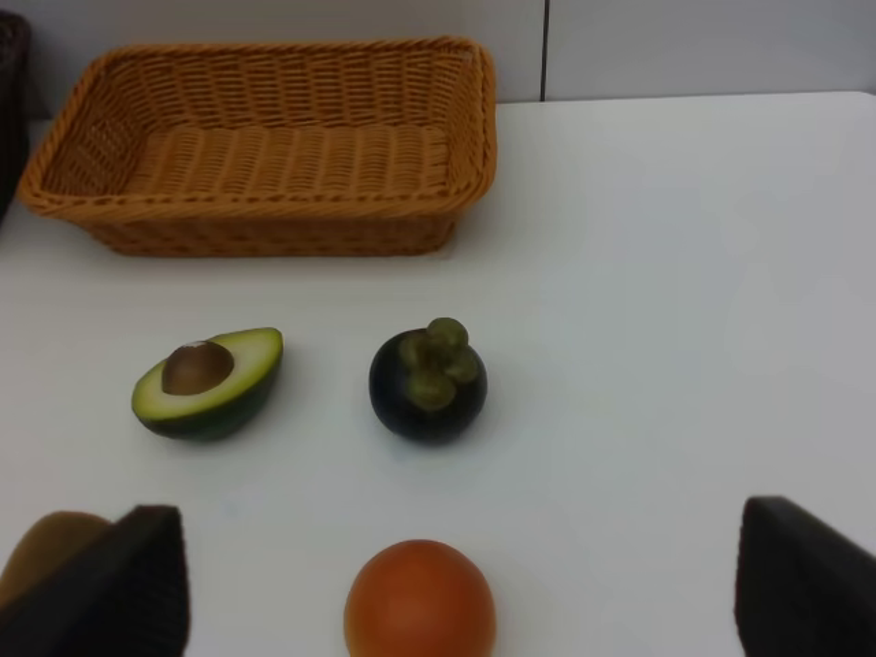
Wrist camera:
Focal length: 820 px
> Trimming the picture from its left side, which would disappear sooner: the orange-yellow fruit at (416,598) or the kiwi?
the kiwi
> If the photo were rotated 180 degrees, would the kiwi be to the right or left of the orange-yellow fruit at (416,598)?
right
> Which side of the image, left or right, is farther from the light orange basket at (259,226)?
right
